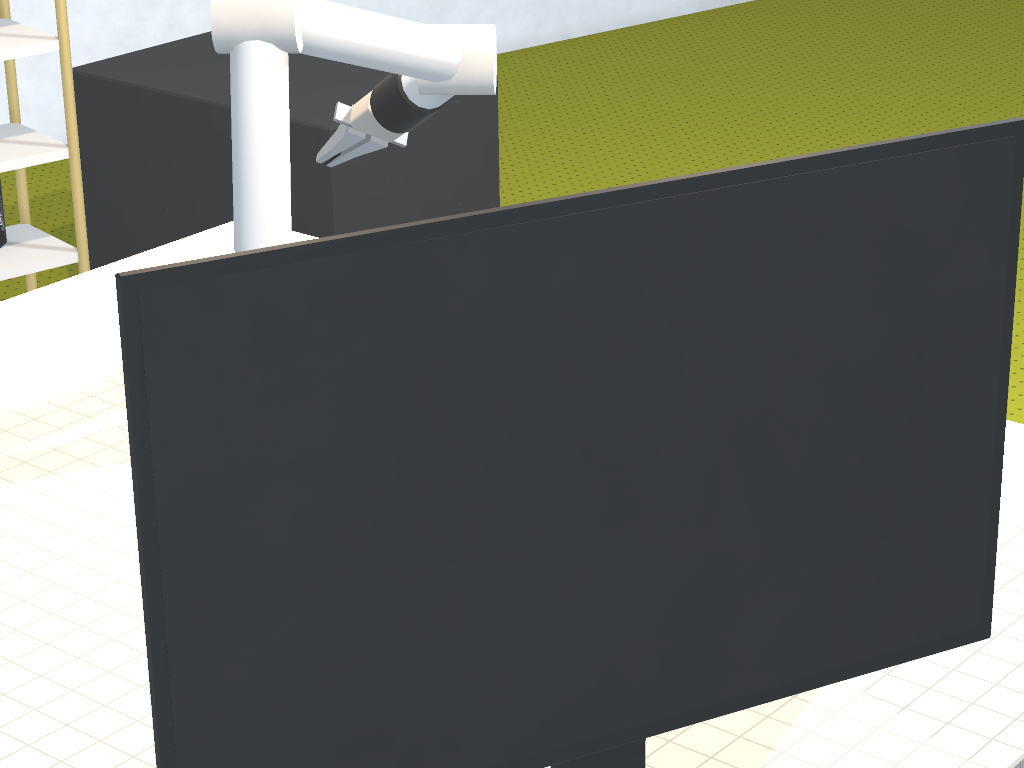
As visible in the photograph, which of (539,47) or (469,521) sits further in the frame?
(539,47)

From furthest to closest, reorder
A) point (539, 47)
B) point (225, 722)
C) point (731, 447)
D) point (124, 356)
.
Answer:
point (539, 47), point (731, 447), point (225, 722), point (124, 356)

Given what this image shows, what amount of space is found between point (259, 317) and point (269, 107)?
37.05 inches

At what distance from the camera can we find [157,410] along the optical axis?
1210 millimetres

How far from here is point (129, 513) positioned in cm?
201.8

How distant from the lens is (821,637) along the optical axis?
4.870 ft

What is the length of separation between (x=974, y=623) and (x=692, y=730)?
23.3 centimetres

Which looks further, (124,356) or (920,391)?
(920,391)

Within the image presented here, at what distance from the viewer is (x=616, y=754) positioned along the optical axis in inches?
57.07

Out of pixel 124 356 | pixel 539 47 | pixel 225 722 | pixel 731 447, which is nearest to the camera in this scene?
pixel 124 356

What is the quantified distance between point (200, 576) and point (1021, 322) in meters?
3.083

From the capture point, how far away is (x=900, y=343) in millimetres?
1433

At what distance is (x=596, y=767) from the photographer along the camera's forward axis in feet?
4.742

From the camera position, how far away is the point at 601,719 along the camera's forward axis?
1421 millimetres

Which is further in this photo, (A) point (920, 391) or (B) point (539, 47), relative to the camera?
(B) point (539, 47)

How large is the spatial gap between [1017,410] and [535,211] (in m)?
2.616

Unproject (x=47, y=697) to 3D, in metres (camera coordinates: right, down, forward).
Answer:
(-0.346, 0.234, 1.723)

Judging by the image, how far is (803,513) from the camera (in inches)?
56.78

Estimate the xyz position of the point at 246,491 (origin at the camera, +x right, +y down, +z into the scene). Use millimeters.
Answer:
(-144, 58, 1251)

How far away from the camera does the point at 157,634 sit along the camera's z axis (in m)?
1.255

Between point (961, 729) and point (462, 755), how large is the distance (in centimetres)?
45.2

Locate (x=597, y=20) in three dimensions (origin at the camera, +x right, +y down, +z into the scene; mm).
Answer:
(229, -974, 6190)

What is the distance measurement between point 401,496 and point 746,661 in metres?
0.289
